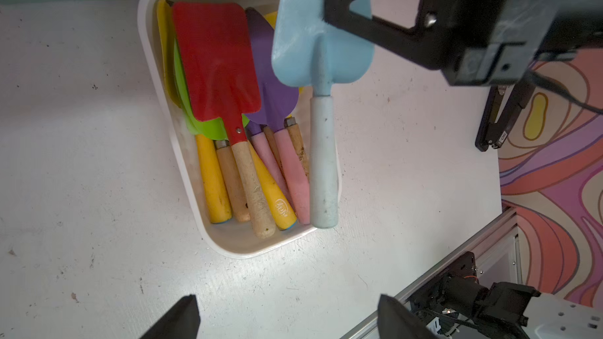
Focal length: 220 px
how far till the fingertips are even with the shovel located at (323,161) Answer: 3.9 in
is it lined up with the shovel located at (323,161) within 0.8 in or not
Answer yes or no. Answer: no
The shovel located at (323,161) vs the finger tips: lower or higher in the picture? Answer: higher
